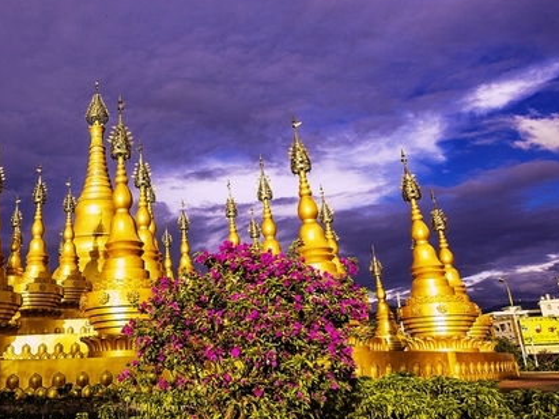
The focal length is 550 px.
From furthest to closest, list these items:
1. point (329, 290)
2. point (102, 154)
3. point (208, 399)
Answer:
point (102, 154)
point (329, 290)
point (208, 399)

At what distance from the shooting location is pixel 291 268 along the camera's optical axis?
28.8 feet

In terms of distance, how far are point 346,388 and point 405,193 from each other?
64.7ft

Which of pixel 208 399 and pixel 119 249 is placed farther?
pixel 119 249

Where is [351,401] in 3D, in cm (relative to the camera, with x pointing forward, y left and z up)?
(1242, -136, -412)

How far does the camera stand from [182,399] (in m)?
7.56

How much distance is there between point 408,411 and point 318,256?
43.8ft

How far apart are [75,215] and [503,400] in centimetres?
2070

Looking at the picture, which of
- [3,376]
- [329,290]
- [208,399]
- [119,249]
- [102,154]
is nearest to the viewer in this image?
[208,399]

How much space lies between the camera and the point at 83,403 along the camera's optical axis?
453 inches

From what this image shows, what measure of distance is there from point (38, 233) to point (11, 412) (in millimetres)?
16032

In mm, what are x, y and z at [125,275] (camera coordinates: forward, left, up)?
(16146, 4711, -2075)

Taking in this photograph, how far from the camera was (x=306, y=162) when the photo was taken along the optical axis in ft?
88.5

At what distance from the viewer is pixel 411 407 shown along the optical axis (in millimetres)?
11214

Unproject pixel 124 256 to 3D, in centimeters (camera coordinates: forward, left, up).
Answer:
(1668, 491, -154)

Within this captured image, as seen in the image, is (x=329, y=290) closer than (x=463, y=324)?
Yes

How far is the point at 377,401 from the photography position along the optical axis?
11.8 meters

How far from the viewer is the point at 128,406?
1003cm

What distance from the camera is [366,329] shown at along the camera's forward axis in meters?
14.9

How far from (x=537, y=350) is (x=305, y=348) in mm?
67560

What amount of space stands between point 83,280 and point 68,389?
1076cm

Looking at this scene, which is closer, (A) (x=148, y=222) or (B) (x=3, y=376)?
(B) (x=3, y=376)

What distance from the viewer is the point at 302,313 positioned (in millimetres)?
7984
